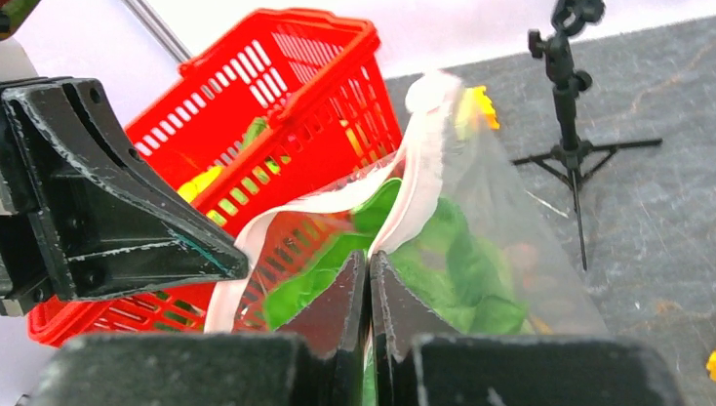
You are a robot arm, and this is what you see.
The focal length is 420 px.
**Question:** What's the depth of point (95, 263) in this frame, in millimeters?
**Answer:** ~206 millimeters

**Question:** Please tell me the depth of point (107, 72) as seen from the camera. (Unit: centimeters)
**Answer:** ~86.9 centimeters

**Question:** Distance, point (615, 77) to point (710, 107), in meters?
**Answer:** ~0.126 meters

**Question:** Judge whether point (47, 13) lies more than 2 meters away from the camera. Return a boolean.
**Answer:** False

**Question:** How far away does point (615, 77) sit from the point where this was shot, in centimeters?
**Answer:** ~56.8 centimeters

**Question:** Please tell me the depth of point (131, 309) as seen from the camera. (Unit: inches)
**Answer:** ~16.3 inches

